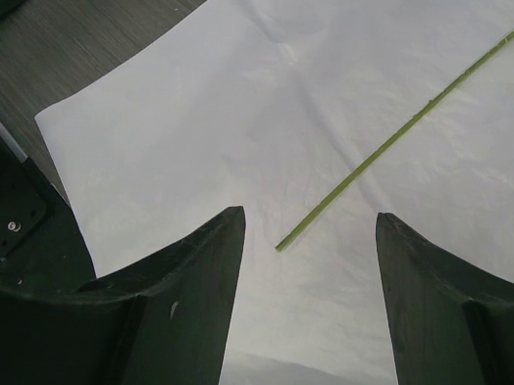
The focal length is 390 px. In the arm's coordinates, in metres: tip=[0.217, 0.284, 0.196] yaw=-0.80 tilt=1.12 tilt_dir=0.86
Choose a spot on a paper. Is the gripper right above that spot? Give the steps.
Paper: pixel (256, 104)
Going straight down, the gripper lands at: (350, 247)
Offset right in the image ≈ -0.085 m
Offset up in the image ≈ 0.130 m
Image right, in the arm's axes = (cos(yaw), sin(yaw)) = (cos(-0.80), sin(-0.80)) = (0.697, -0.717)
Image up, in the arm's axes = (-sin(yaw), cos(yaw)) = (0.717, 0.697)
Move = offset right · image right + offset up · image up = -0.085 · (0.697, -0.717) + 0.130 · (0.717, 0.697) = (0.034, 0.152) m
New position = tip + move = (0.217, 0.284) + (0.034, 0.152) = (0.251, 0.436) m
Distance to move = √(0.034² + 0.152²) = 0.156 m
Lined up (within 0.02 m)? 0.156 ≥ 0.02, so no
